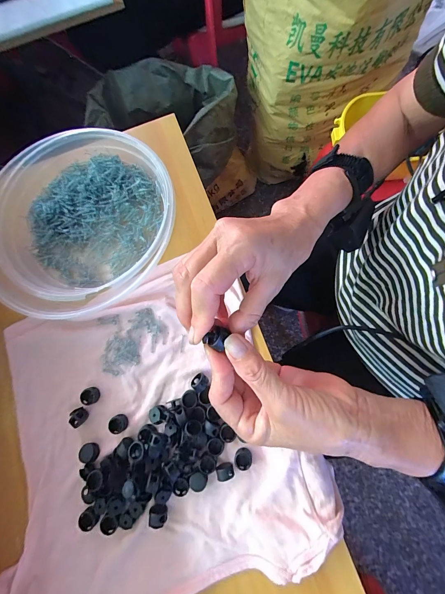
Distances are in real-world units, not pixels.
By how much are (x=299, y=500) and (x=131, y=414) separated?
18.6cm

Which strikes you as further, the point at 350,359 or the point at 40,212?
the point at 350,359

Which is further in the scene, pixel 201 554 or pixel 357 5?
pixel 357 5

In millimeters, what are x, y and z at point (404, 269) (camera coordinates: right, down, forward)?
(181, -29, 262)

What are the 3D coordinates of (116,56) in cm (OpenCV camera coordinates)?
(-24.7, -56.2, 58.9)

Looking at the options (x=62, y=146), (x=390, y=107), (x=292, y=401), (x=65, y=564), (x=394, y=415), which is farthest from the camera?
(x=62, y=146)

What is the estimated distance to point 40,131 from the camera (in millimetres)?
859

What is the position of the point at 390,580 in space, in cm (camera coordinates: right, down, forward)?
(40.3, 66.9, 70.6)

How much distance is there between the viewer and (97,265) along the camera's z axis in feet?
1.082

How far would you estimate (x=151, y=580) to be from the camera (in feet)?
0.919

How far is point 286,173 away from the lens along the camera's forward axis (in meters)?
0.824

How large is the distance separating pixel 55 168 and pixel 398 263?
418 mm

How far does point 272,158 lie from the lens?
2.552 feet

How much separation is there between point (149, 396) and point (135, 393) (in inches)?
0.60

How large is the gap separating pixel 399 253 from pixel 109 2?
66.3cm

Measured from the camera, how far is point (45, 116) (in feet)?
2.633

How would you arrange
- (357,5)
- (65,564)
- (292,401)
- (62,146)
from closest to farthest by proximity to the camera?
(292,401) < (65,564) < (62,146) < (357,5)

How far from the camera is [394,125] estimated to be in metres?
0.255

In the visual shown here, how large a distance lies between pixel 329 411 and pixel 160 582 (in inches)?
9.38

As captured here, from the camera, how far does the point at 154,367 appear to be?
12.09 inches

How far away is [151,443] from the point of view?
0.900ft

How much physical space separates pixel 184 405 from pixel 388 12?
2.198ft

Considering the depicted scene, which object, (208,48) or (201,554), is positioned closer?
(201,554)
